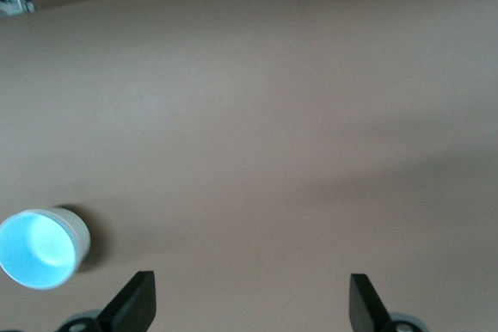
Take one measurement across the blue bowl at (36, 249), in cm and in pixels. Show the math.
Physical span ≈ 12.2 cm
Opposite edges: (45, 210), (45, 289)
Apparent span = 289 − 210 = 79 px
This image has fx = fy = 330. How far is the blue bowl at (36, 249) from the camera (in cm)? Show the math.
Distance from the camera = focal length × physical span / apparent span = 330 × 12.2 / 79 = 51.0 cm
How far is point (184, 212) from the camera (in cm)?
53.2
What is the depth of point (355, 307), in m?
0.136
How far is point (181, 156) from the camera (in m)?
0.518
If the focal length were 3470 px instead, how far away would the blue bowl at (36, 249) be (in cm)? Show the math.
Distance from the camera = focal length × physical span / apparent span = 3470 × 12.2 / 79 = 535.9 cm
